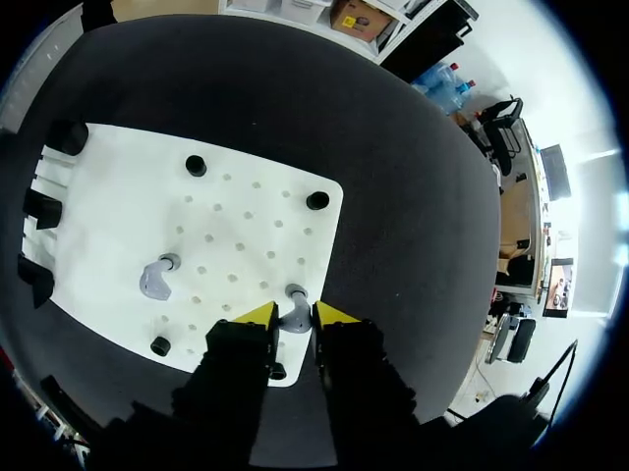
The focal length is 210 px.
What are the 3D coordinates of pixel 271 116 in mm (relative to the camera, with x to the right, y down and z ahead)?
(-23, -85, 139)

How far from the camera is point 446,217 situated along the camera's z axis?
0.19m

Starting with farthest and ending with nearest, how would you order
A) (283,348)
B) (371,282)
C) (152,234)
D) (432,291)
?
1. (432,291)
2. (371,282)
3. (283,348)
4. (152,234)

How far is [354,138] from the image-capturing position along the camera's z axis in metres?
0.16

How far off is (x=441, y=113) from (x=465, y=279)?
0.766 feet

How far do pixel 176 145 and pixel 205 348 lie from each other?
136 mm

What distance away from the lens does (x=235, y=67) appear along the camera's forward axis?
5.18 inches

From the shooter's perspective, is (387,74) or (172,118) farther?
(387,74)

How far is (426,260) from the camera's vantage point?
17.8 cm

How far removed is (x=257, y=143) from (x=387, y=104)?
0.15m

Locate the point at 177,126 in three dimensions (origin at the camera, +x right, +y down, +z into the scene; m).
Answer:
(-0.091, -0.075, 0.117)

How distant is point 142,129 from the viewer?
0.11 metres

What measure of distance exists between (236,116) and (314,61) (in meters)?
0.10

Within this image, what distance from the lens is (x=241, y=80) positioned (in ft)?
0.44

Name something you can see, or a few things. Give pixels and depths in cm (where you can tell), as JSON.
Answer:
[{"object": "board", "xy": [118, 207]}, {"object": "grey earbud", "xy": [293, 297], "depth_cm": 11.1}]

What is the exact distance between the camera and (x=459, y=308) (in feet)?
0.66

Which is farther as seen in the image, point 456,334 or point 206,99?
point 456,334

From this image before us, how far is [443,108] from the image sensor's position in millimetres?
1100
